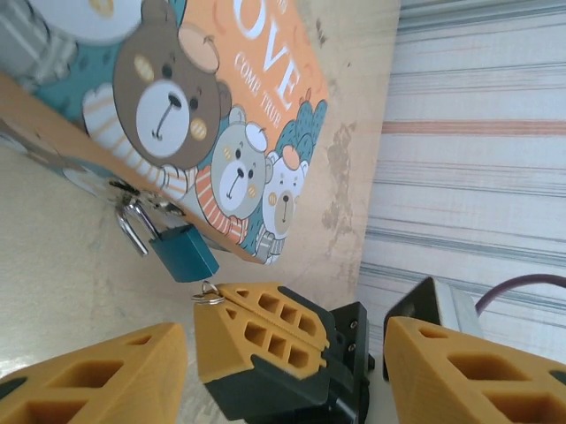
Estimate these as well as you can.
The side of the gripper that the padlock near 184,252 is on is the left.
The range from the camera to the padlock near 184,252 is 6 inches.
